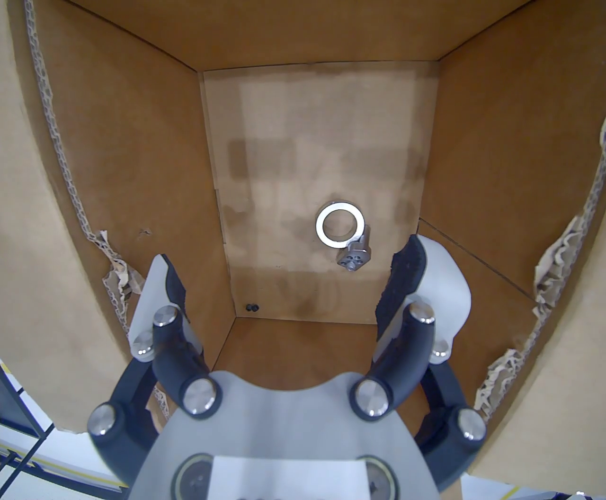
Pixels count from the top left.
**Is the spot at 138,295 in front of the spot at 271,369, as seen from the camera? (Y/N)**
Y

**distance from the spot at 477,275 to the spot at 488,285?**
Approximately 1.2 centimeters

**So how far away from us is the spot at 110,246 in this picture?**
Approximately 12.1 centimeters

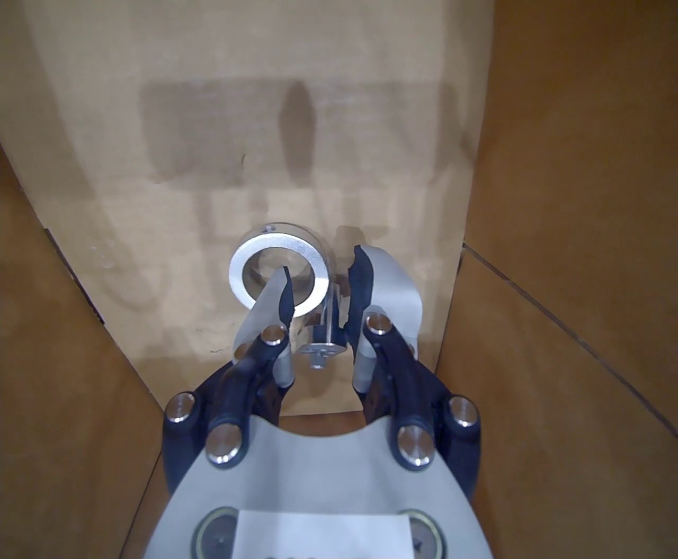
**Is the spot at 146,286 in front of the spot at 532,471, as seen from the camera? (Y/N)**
N

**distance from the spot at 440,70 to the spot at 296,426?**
Approximately 24.6 centimeters

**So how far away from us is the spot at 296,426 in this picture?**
Approximately 20.3 centimeters

